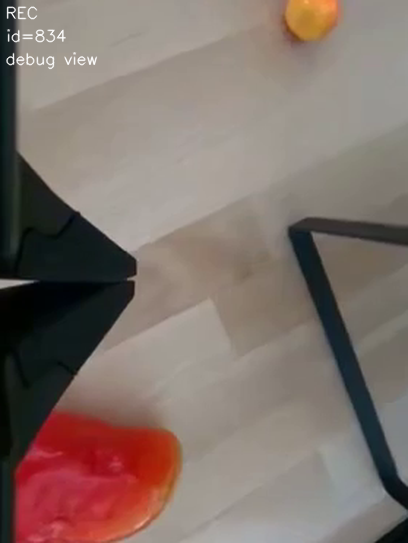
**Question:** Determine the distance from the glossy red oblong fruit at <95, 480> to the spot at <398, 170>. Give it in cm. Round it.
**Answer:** Between the glossy red oblong fruit at <95, 480> and the spot at <398, 170>, the distance is 27 centimetres.

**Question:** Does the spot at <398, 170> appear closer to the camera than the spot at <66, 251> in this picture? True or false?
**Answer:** false

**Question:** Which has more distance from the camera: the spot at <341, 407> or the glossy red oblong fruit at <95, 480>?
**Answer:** Depth comparison of the glossy red oblong fruit at <95, 480> and the spot at <341, 407>: the farther is the spot at <341, 407>.

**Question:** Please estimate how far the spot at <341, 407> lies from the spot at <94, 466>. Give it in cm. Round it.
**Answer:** The segment joining the spot at <341, 407> and the spot at <94, 466> has a length of 18 centimetres.

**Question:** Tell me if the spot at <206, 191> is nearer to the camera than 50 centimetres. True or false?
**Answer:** true

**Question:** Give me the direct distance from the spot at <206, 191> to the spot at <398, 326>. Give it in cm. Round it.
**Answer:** The estimated distance from the spot at <398, 326> to the spot at <206, 191> is 18 centimetres.

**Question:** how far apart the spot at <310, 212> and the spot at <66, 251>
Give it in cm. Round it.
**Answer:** The direct distance between the spot at <310, 212> and the spot at <66, 251> works out to 26 centimetres.

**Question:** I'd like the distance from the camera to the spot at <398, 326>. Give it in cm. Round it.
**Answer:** The distance between the lens and the spot at <398, 326> is 35 centimetres.

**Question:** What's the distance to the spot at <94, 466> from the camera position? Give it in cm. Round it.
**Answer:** The spot at <94, 466> is at a depth of 25 centimetres.

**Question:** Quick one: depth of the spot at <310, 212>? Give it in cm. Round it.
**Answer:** The range from the camera to the spot at <310, 212> is 31 centimetres.

